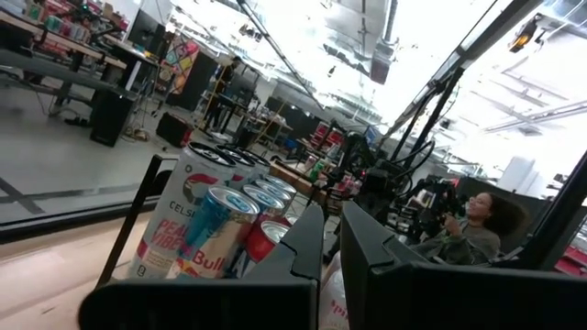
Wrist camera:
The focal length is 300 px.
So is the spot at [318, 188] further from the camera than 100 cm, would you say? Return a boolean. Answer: true
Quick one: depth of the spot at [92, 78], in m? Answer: Around 3.322 m.
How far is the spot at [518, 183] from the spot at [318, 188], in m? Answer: Around 3.887 m, point to point.
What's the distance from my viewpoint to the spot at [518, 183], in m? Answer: 4.228 m or so.
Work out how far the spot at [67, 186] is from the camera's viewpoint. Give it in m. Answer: That's 2.165 m.
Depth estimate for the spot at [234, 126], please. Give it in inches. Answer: The camera is 226.5 in from the spot at [234, 126].
